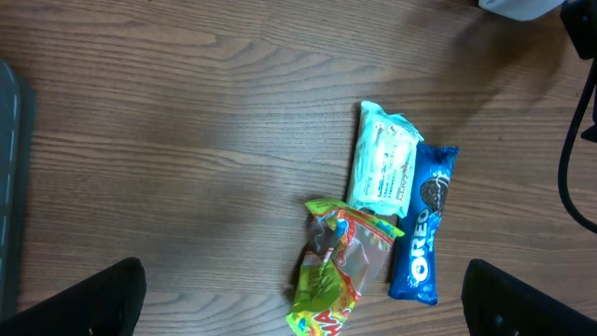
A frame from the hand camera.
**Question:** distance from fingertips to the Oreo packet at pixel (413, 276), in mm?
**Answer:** Around 304mm to the Oreo packet at pixel (413, 276).

